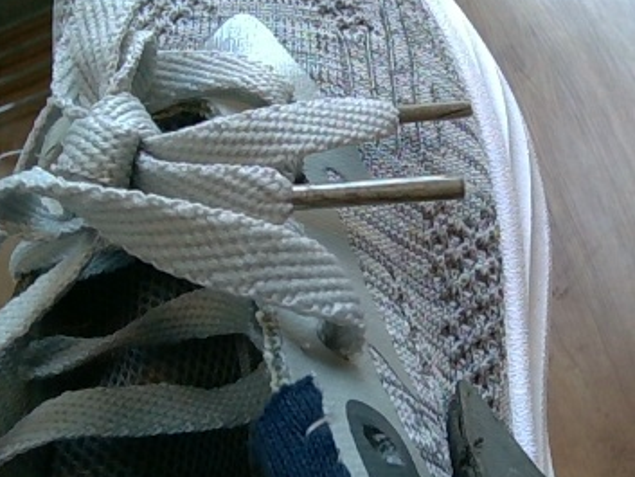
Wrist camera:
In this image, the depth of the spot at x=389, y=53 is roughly 151 millimeters.
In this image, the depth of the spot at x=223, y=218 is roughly 87 millimeters.
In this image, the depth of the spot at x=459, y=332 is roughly 121 millimeters.
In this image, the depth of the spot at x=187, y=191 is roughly 94 millimeters.
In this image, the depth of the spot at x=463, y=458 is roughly 77 millimeters.
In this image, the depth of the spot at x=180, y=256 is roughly 88 millimeters.
